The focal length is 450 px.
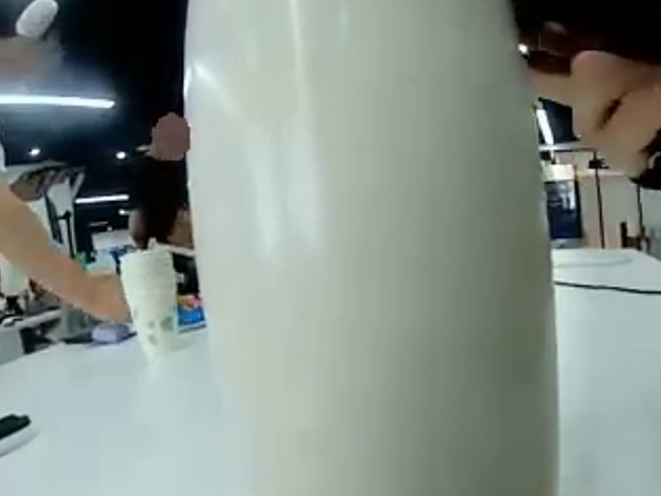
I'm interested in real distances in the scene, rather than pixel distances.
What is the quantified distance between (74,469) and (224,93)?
0.289 metres

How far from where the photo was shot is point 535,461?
6.6 cm

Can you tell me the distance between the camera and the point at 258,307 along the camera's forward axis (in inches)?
2.74

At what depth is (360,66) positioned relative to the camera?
6.5 centimetres

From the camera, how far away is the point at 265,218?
0.068 m

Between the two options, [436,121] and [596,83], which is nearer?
[436,121]

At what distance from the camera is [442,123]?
0.211 ft

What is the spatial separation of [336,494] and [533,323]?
0.142 ft

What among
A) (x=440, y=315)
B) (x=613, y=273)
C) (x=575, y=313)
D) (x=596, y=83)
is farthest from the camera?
(x=613, y=273)

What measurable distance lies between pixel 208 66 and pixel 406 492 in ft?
0.266

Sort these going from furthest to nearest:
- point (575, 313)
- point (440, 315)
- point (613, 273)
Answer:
1. point (613, 273)
2. point (575, 313)
3. point (440, 315)

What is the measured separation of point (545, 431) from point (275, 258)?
0.183 ft

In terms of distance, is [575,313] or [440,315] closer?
[440,315]

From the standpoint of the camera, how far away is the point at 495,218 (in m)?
0.065

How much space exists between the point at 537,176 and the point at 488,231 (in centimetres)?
1.9

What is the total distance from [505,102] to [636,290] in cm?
59.4

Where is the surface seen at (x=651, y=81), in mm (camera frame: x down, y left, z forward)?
(-69, -110, 125)

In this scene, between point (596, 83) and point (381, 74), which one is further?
point (596, 83)

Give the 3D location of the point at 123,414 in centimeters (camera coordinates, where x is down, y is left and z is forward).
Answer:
(13.1, 18.9, 34.5)

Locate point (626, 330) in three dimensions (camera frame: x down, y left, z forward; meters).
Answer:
(0.071, -0.279, 0.354)

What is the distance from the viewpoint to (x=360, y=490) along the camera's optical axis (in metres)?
0.063

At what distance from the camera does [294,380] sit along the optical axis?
6.7 cm

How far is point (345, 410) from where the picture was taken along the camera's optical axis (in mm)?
63
